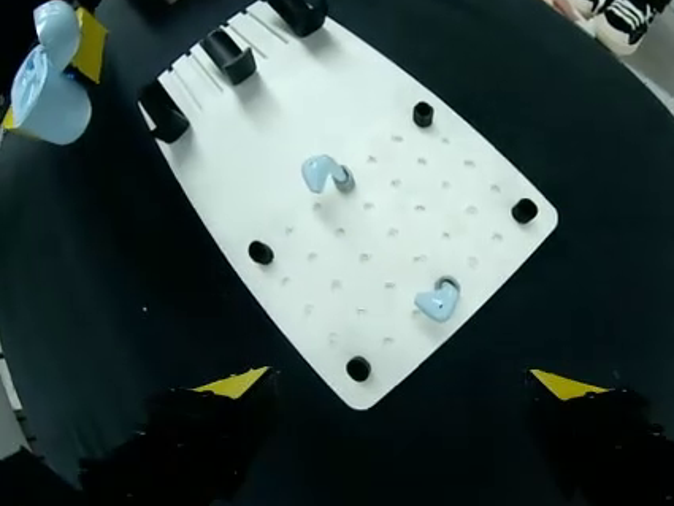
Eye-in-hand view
Checking the spot at <159, 164> against the spot at <433, 337>, the farther from the camera turns out to be the spot at <159, 164>.
The distance from the camera to the spot at <230, 207> is twenty centimetres.
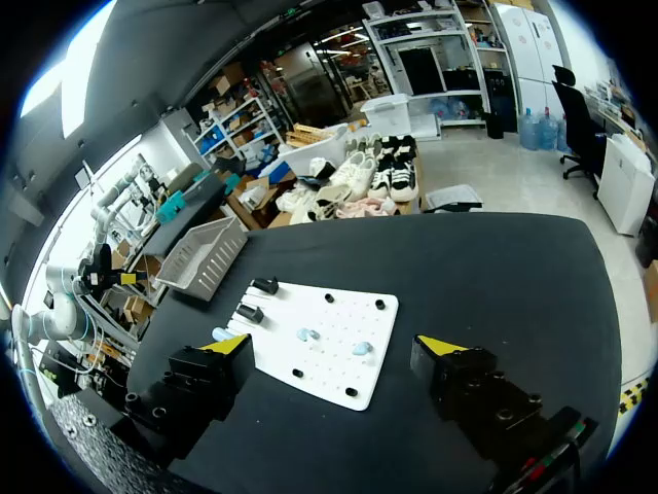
Checking the spot at <302, 127> against the spot at <185, 287>, the farther from the camera turns out to be the spot at <302, 127>.
The distance from the camera to the spot at <193, 188> is one hundred twenty-eight centimetres.
